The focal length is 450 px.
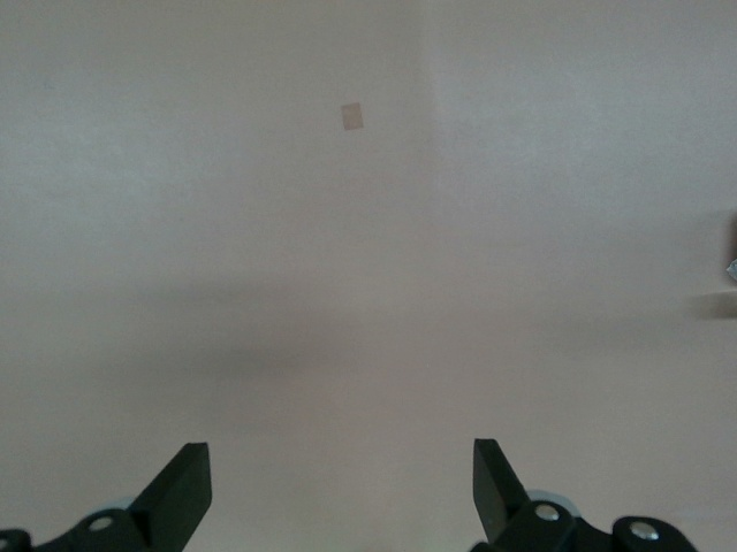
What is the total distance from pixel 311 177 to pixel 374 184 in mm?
79

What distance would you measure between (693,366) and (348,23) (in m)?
0.62

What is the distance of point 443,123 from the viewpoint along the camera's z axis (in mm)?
541

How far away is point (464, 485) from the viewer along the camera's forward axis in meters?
0.62

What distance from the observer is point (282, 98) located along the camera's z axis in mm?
540

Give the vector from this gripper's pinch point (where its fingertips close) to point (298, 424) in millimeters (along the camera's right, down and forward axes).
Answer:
(-90, 136, 448)

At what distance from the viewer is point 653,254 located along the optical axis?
0.56 meters

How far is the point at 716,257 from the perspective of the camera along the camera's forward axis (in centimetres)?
56.0

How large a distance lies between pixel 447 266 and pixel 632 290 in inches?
9.51

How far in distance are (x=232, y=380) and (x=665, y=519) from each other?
63.5 cm

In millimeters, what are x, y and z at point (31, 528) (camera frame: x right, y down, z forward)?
(-496, 361, 648)

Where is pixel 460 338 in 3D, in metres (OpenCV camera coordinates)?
(0.115, 0.076, 0.586)

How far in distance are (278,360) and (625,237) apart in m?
0.48

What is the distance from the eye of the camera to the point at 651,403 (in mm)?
595

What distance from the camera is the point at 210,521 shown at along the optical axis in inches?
25.22

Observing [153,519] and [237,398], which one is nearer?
[153,519]

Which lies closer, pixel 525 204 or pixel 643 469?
pixel 525 204

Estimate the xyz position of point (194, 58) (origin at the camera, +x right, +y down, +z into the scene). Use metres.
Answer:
(-0.215, -0.270, 0.535)

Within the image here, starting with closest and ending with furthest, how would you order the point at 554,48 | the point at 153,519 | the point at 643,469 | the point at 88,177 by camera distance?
the point at 153,519 → the point at 554,48 → the point at 88,177 → the point at 643,469

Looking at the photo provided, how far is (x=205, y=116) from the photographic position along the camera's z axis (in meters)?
0.55

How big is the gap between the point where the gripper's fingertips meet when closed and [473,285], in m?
0.44

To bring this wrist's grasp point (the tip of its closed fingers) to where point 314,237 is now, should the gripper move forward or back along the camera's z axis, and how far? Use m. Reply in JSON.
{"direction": "forward", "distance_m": 0.404}

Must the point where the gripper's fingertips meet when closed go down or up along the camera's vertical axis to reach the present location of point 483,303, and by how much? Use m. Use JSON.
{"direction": "up", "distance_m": 0.034}

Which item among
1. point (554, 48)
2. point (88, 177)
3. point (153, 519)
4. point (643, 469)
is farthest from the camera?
point (643, 469)

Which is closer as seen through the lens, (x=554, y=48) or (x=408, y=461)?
(x=554, y=48)

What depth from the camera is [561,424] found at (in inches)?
23.75

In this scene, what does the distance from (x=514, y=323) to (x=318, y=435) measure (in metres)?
0.30
